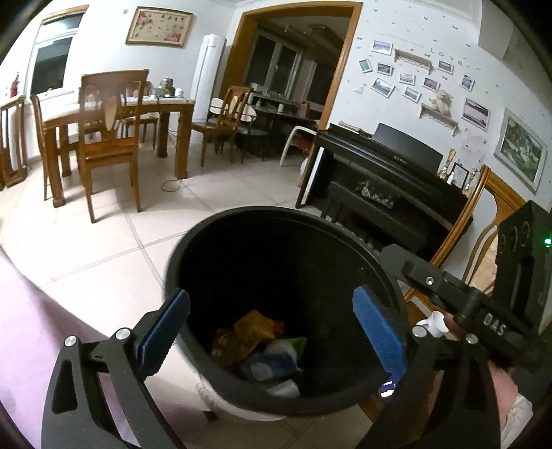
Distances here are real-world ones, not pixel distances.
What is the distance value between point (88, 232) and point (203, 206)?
965 millimetres

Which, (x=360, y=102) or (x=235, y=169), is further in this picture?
(x=235, y=169)

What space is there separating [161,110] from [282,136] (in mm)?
2254

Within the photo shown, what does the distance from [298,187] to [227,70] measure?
8.214 ft

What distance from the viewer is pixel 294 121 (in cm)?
362.2

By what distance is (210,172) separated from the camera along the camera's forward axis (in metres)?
2.281

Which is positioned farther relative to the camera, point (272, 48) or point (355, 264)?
point (272, 48)

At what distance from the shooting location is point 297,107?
412.8 cm

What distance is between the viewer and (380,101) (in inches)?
62.34

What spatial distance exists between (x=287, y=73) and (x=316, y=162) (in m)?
3.717

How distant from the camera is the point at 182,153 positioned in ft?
6.114

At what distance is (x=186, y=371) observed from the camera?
653 millimetres

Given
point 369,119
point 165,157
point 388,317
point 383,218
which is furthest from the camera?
point 165,157

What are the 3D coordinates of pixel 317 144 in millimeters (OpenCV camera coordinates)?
(401, -755, 1702)

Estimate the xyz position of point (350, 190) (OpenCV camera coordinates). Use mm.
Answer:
(537, -281, 1365)

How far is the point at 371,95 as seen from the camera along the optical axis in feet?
5.327

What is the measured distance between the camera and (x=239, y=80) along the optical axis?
3.151 metres
